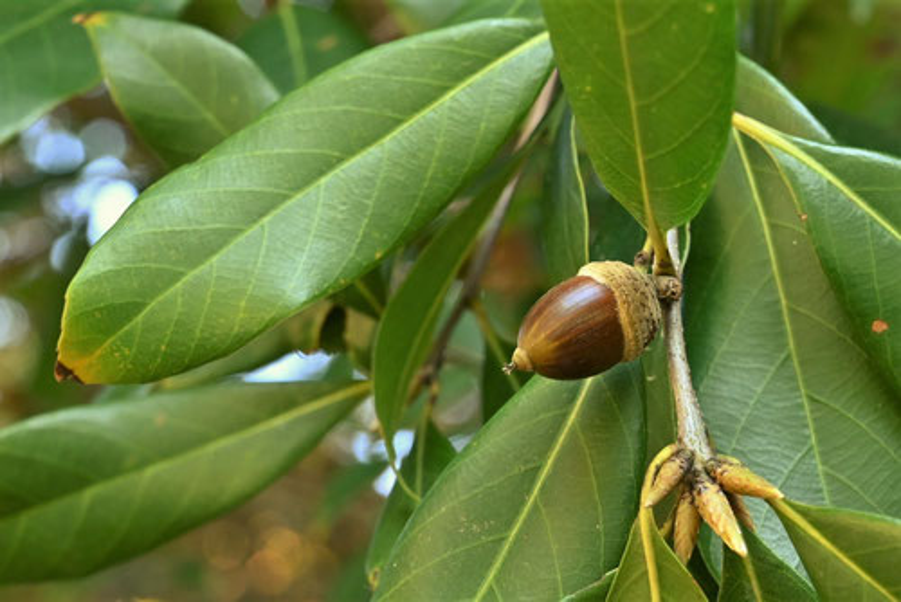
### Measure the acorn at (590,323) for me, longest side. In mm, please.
20 mm

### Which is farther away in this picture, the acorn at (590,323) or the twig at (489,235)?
the twig

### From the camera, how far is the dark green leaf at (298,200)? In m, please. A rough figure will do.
0.21 m

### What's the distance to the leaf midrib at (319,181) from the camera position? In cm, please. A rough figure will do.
21 cm

